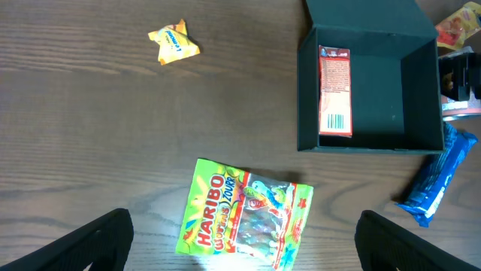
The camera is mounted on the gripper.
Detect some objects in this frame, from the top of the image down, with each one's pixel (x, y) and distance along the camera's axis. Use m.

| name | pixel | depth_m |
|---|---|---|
| small yellow candy packet | [173, 41] | 0.381 |
| dark green box | [397, 108] | 0.439 |
| red and white box | [335, 109] | 0.379 |
| blue snack packet | [431, 182] | 0.390 |

